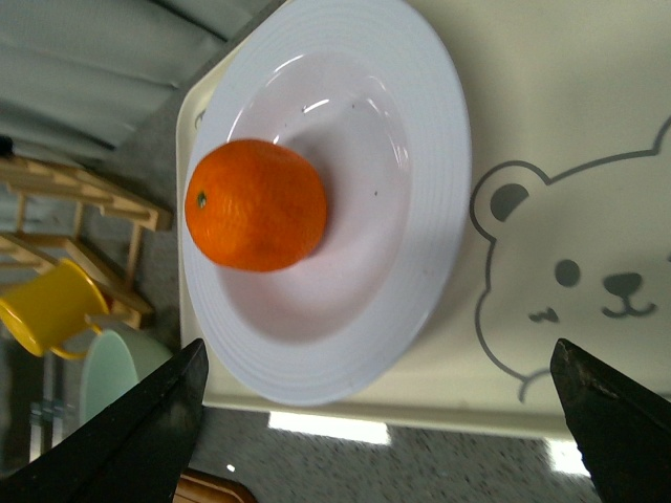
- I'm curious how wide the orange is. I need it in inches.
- 3 inches.
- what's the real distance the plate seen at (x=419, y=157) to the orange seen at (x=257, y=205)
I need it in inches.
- 3 inches.
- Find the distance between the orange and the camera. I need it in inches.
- 8 inches.
